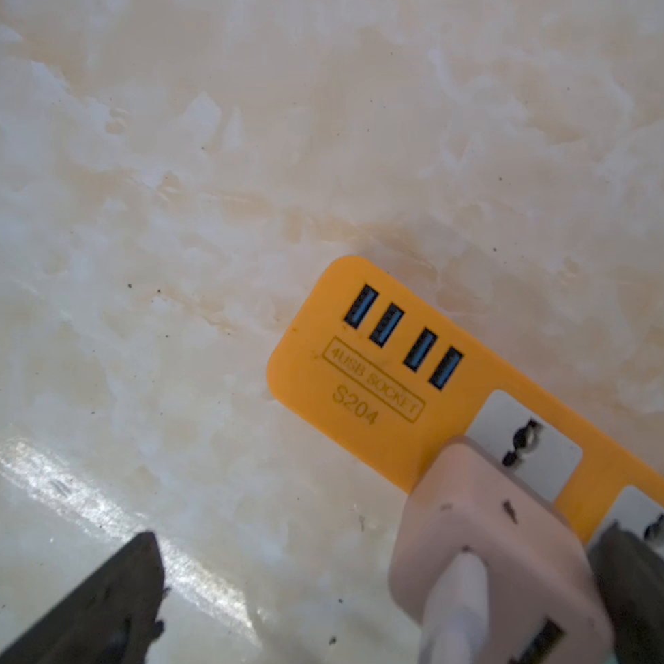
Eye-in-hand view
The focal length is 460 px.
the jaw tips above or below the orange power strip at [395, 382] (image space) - below
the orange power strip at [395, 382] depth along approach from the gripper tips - 1.8 in
